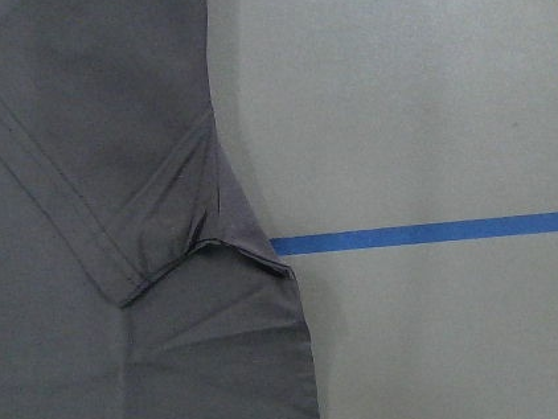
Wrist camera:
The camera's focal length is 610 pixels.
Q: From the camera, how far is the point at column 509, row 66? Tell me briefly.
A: 32.0 cm, roughly.
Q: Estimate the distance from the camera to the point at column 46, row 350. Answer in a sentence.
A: It's 34.7 cm away.
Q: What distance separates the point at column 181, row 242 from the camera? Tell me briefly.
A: 33.4 cm from the camera.
